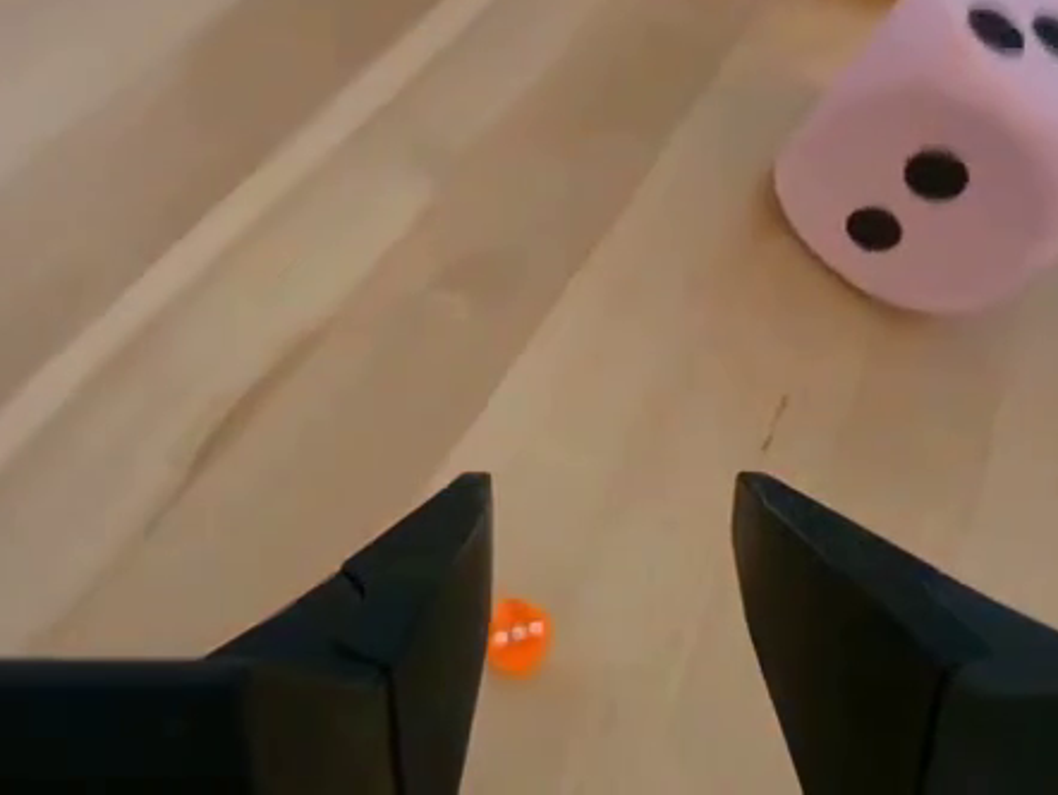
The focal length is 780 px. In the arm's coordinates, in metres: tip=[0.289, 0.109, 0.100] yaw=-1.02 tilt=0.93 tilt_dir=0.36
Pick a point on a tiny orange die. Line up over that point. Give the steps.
Tiny orange die: pixel (515, 638)
Going straight down, the gripper lands at: (487, 643)
Offset right in the image ≈ 0.006 m
Offset up in the image ≈ 0.001 m
Image right, in the arm's axes = (cos(yaw), sin(yaw)) = (cos(-1.02), sin(-1.02)) = (0.523, -0.852)
Image up, in the arm's axes = (-sin(yaw), cos(yaw)) = (0.852, 0.523)
Move = offset right × image right + offset up × image up = 0.006 × (0.523, -0.852) + 0.001 × (0.852, 0.523) = (0.004, -0.005) m
Target = tip + move = (0.289, 0.109) + (0.004, -0.005) = (0.293, 0.104) m
Distance to move = √(0.004² + (-0.005)²) = 0.006 m
Lined up before the move (within 0.02 m)? 0.006 < 0.02, so yes
